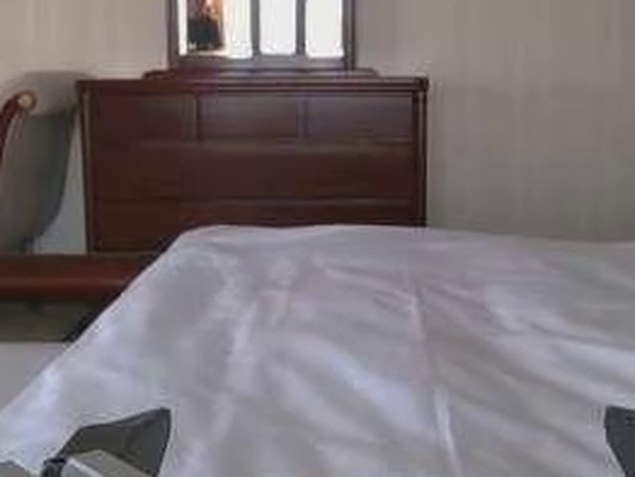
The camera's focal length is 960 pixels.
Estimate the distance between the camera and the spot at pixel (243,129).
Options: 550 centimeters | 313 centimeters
313 centimeters
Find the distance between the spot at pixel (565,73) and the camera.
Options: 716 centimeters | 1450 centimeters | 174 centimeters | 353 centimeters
353 centimeters
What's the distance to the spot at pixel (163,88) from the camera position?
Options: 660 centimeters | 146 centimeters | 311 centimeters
311 centimeters
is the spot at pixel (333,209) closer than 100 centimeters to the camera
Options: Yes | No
No
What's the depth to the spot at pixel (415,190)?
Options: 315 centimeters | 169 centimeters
315 centimeters
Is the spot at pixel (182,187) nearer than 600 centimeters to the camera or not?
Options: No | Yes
Yes
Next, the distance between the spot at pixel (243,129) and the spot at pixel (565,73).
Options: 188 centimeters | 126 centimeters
126 centimeters
